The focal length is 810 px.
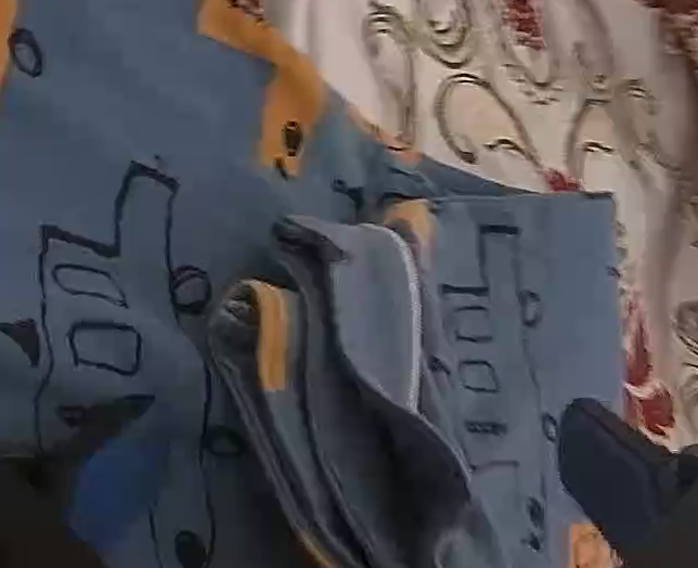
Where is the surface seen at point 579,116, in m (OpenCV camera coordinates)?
(0.111, -0.080, 0.372)

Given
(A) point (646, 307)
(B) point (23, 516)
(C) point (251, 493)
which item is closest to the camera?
(B) point (23, 516)

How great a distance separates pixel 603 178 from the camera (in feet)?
1.21

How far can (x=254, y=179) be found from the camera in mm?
187

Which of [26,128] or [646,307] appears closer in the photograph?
[26,128]

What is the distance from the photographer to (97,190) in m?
0.15

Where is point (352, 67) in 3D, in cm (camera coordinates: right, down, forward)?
(0.1, -7.0, 25.6)

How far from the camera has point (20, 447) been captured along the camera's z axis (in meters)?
0.13

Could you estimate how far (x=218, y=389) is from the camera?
0.538 ft

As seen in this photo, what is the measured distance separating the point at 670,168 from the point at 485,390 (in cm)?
26.6

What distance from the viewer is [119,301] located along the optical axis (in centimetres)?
15.4

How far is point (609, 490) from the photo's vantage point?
12.3cm

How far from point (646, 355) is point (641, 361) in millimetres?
10

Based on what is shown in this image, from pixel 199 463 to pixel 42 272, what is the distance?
1.91 inches

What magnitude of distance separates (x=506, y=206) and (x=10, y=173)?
0.499 ft

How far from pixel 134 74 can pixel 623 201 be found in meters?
0.28

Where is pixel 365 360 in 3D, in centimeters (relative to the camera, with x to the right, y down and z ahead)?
(0.3, 1.6, 16.5)

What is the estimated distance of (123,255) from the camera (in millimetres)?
157

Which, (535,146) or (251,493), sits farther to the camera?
(535,146)

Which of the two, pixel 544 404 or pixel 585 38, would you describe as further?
pixel 585 38

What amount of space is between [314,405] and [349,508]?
0.071ft

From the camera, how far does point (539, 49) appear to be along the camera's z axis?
1.179 ft

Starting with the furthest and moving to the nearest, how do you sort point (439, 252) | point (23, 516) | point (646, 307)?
point (646, 307), point (439, 252), point (23, 516)
